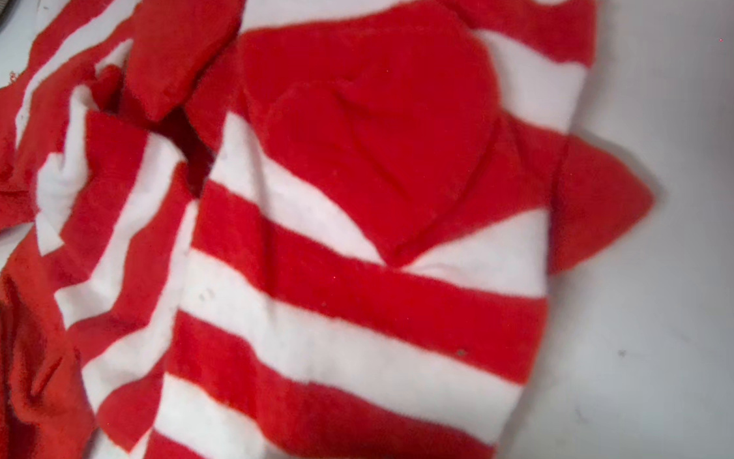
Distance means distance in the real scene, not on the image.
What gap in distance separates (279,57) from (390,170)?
0.111 feet

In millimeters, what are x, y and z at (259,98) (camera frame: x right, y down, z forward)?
(-24, -27, 93)

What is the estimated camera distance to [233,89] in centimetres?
10.2

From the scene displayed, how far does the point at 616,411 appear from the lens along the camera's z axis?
0.091 meters

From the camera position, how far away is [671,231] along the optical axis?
0.096 m

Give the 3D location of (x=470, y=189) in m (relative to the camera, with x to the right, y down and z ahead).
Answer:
(0.019, -0.007, 0.088)

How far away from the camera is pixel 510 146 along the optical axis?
0.091 metres

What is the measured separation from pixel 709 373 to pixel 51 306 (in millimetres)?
187

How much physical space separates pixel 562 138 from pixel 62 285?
0.513 ft

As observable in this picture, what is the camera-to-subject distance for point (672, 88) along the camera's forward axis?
10.3cm

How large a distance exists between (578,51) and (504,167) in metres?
0.030

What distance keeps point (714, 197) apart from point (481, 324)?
0.169 ft

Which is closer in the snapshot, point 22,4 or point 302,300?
point 302,300

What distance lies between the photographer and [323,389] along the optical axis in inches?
3.52

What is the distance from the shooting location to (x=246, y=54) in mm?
95

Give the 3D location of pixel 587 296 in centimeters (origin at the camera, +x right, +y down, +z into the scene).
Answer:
(4.5, 1.3, 9.8)

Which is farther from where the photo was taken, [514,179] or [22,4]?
[22,4]

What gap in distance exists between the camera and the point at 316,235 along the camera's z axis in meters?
0.092

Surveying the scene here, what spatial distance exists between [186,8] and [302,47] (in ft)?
0.139

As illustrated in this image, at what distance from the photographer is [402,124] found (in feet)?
0.291
